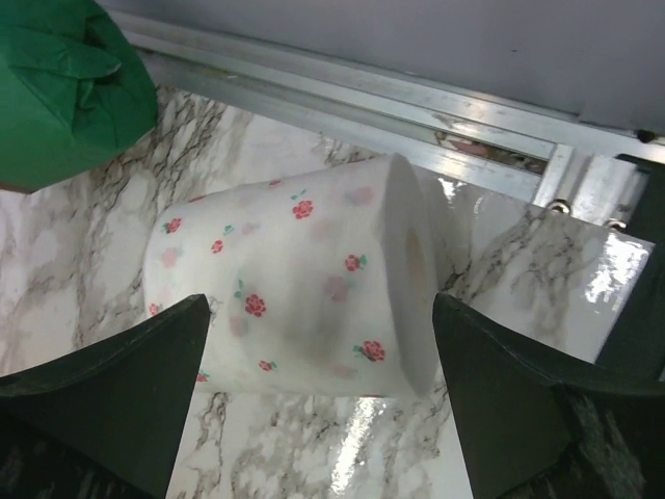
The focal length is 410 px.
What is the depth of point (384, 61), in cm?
26.4
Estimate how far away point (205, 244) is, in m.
0.174
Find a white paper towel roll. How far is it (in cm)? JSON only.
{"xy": [313, 264], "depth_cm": 15.1}
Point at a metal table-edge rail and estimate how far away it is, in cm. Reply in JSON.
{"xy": [377, 109], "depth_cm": 26.2}
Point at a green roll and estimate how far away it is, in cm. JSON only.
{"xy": [77, 96], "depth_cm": 23.5}
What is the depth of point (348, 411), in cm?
26.1
